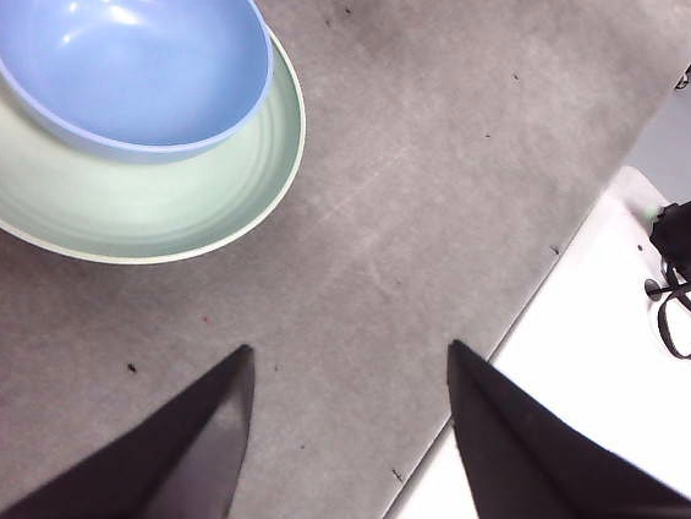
> Turn this picture through a half turn: is the bowl at 121,36 then on the left or right of it?
right
> Someone sharing the camera's viewpoint is told to glance toward the bowl at 121,36. With 12 o'clock straight ahead, should they glance nearer 3 o'clock or 9 o'clock?
9 o'clock
> In a horizontally flipped print of this photo, which half, right or left, should you tell a friend to check for the part of the plate at 76,203?
right
